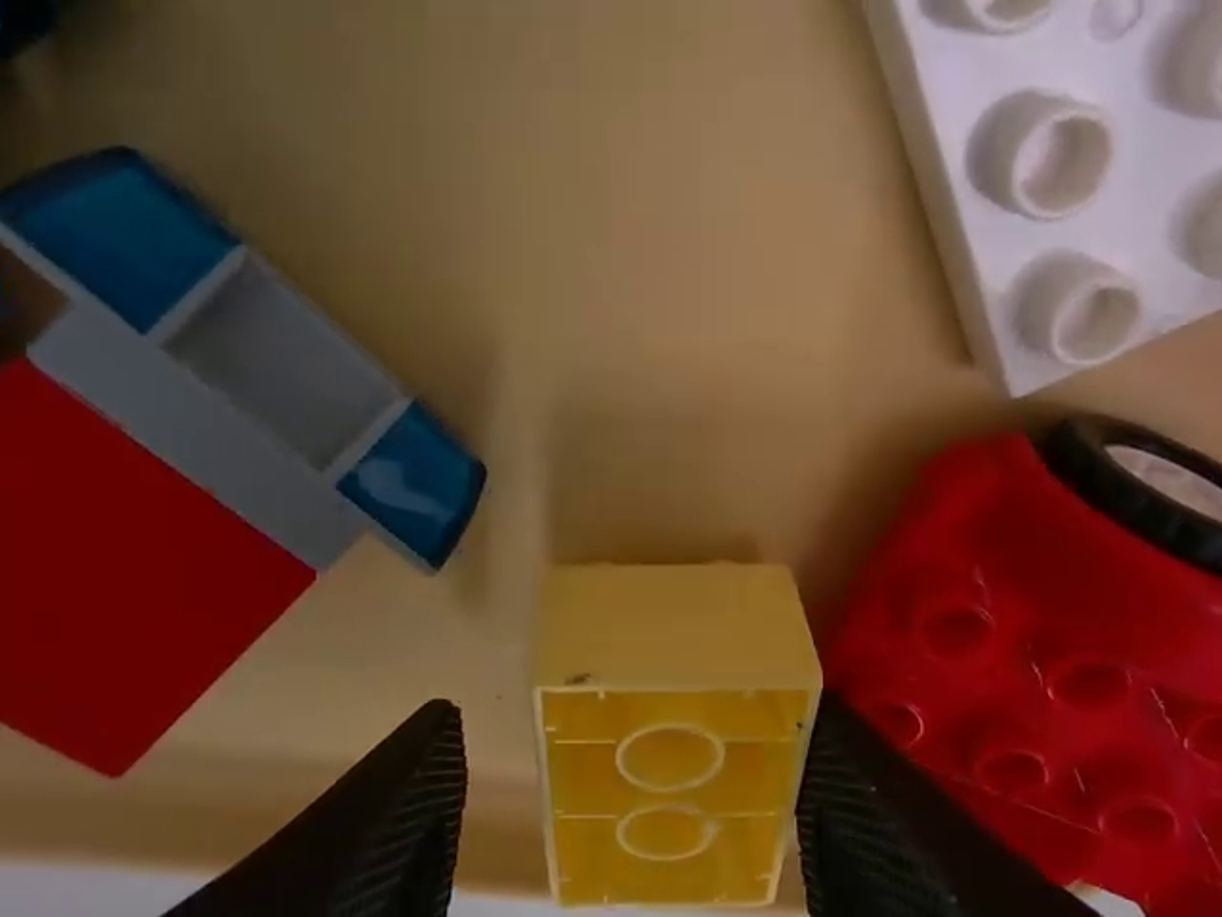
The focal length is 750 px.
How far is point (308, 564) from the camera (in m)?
0.078
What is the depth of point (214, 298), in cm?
7.1
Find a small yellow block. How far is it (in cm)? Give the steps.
Location: (669, 738)
Opposite edges: (538, 732), (808, 735)
Apparent size = √((808 − 538)² + (735 − 732)²) = 270 px
Actual size ≈ 3.1 cm
Distance from the camera = focal length × actual size ÷ apparent size = 750 × 3.1 ÷ 270 = 8.6 cm
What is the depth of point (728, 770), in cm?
9.1
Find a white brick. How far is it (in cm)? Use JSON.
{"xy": [1070, 182], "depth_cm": 6.6}
